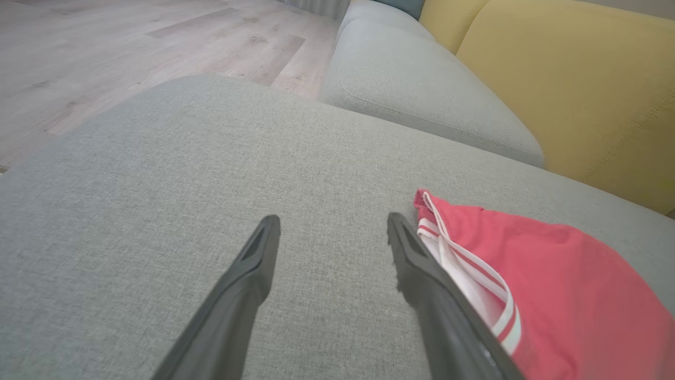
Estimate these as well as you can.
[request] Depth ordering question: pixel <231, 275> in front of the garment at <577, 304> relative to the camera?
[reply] Yes
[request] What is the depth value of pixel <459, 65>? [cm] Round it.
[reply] 106 cm
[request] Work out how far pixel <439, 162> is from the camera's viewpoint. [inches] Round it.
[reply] 14 in
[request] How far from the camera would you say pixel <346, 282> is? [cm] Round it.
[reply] 19 cm
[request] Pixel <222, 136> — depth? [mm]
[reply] 276 mm
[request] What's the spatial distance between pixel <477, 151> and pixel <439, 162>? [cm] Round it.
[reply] 13 cm
